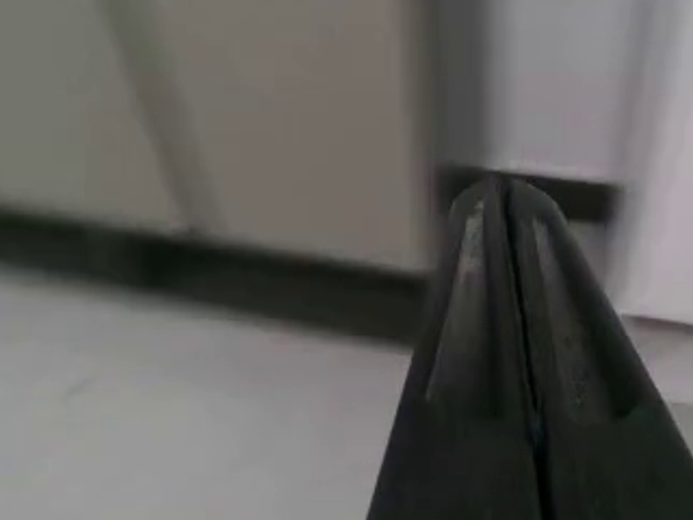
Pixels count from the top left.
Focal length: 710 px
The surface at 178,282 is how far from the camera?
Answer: About 75.9 cm from the camera.
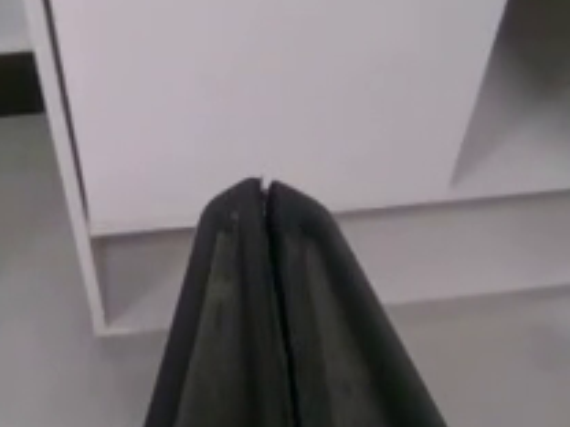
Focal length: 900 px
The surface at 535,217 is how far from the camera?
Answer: About 65.9 cm from the camera.
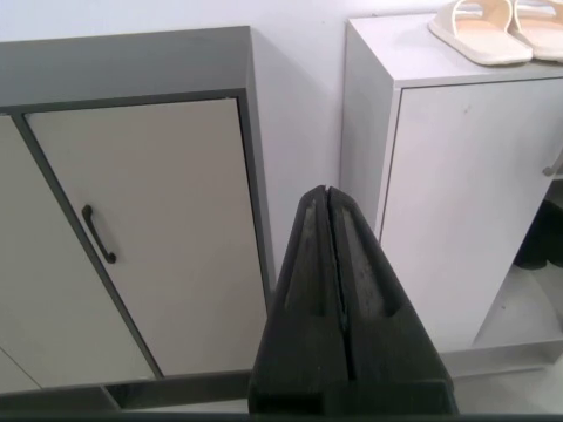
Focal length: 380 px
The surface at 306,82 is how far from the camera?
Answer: About 63.8 cm from the camera.
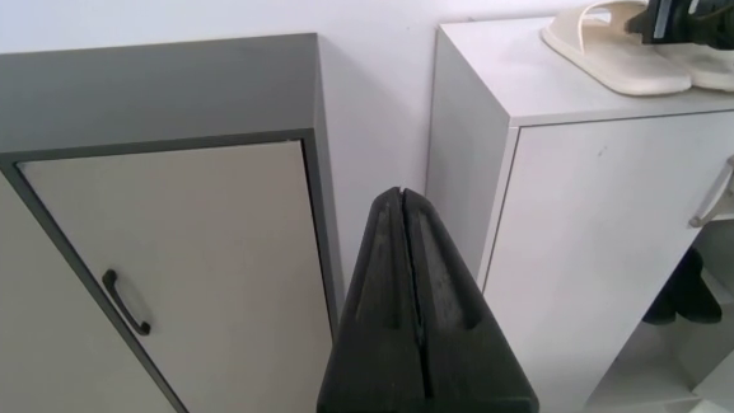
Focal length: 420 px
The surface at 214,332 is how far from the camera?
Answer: About 44.3 cm from the camera.
